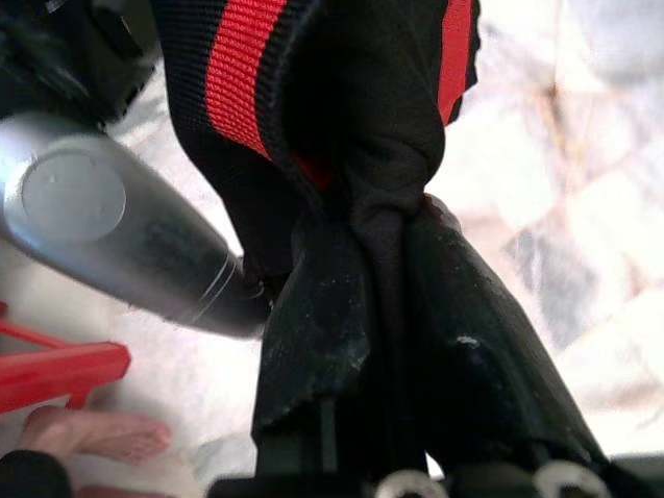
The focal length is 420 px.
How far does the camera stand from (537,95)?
0.937 meters

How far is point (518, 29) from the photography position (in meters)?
0.971

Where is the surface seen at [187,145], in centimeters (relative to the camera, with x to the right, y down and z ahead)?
(-3.0, -2.2, 8.6)

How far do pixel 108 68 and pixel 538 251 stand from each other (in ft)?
2.791

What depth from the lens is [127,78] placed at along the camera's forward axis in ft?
0.855

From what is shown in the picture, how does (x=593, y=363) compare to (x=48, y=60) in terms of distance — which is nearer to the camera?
(x=48, y=60)

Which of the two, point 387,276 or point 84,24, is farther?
point 84,24

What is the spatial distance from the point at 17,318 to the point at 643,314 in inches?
51.59

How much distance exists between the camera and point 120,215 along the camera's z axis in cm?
25.1

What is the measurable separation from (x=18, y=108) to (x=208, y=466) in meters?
0.764

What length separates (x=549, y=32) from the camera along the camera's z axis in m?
0.967

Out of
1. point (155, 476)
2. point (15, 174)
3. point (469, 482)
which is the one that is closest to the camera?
point (469, 482)

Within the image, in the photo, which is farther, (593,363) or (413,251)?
(593,363)

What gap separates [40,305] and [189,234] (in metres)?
0.800

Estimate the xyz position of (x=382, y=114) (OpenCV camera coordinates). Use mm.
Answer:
(8, -22, 67)

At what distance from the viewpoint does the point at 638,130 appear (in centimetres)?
91.7

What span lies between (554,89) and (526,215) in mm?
313

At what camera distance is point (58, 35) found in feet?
0.730

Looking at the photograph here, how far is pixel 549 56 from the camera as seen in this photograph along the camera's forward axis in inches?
37.58

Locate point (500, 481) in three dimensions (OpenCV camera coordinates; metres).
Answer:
(0.026, 0.036, 0.064)

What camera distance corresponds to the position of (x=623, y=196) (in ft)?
2.920

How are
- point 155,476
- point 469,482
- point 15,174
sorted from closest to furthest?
point 469,482
point 15,174
point 155,476

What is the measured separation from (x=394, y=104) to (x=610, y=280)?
979 mm
